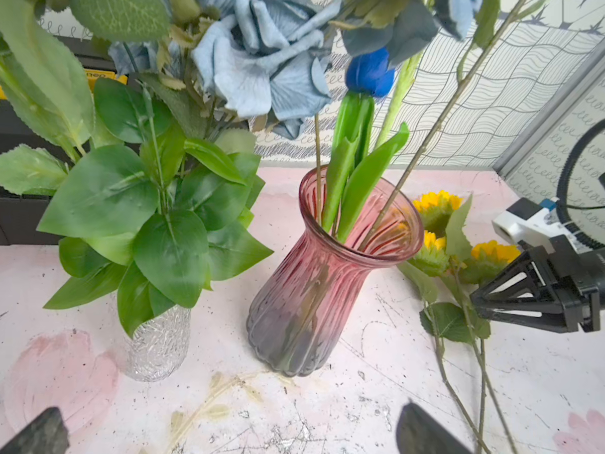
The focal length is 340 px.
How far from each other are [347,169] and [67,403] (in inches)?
13.17

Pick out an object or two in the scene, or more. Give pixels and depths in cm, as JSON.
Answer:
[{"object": "pink vase", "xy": [309, 295], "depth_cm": 30.8}]

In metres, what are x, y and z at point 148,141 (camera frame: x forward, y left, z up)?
(0.184, 0.089, 0.047)

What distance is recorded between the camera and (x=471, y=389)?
0.470 metres

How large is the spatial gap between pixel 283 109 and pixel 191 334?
0.275 m

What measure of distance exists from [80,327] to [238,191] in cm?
27.4

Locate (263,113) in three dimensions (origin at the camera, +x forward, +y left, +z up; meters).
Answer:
(0.191, 0.023, 0.060)

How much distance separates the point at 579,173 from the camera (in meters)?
0.806

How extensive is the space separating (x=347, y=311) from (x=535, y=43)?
630 millimetres

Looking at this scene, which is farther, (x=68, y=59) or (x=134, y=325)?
(x=134, y=325)

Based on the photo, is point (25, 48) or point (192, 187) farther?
point (192, 187)

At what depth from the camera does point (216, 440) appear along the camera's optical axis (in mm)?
324

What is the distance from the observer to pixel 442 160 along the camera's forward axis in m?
0.845

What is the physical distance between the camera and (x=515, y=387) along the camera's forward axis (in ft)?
1.626

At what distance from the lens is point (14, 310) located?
1.056ft

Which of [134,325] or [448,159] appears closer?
[134,325]

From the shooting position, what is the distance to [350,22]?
0.193 m

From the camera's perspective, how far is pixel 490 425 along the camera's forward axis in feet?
1.470
